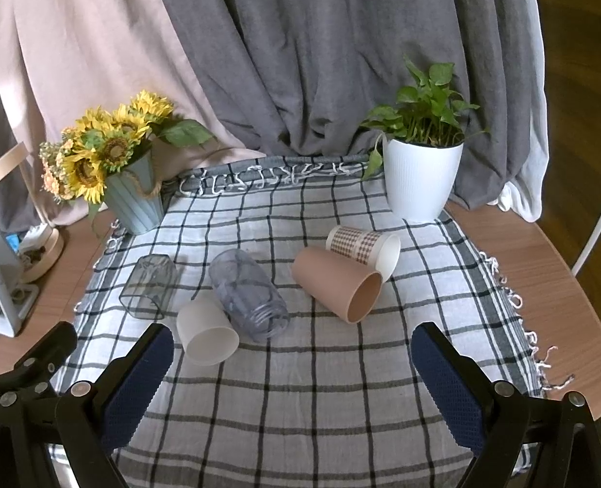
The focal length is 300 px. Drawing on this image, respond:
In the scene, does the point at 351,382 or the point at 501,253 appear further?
the point at 501,253

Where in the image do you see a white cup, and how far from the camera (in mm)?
[207,331], 311 mm

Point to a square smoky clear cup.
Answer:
(148, 282)

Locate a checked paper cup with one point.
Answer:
[362, 247]

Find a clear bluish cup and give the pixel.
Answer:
[248,293]

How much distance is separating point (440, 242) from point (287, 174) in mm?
350

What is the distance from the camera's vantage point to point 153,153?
0.56m

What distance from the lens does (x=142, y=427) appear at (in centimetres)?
27.7

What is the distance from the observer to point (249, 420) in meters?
0.29

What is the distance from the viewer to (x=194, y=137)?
0.52 metres

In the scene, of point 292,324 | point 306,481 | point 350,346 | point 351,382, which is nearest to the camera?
point 306,481

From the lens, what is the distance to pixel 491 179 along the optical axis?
47.2 cm

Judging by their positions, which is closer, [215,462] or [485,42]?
[215,462]

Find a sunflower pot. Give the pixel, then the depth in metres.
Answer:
[136, 203], 0.515 metres

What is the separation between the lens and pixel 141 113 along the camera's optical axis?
1.438ft

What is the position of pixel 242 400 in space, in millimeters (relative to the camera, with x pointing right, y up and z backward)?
(-65, -181, -306)

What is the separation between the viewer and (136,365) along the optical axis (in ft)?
0.26

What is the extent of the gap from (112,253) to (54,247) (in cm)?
20.0

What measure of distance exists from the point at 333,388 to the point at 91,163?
46.0 centimetres

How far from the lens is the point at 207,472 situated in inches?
9.45

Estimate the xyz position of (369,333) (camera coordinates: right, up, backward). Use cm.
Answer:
(8.7, -11.2, -35.9)

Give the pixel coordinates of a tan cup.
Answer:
(338, 284)

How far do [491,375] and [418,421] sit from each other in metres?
0.11
